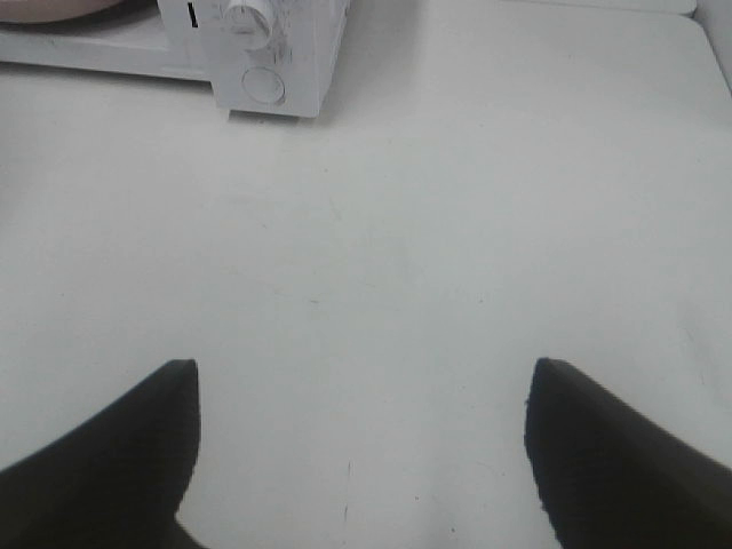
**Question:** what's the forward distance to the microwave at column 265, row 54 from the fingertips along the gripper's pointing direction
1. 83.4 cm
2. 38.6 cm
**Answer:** 2. 38.6 cm

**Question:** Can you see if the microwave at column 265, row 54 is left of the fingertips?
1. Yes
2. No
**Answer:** 1. Yes

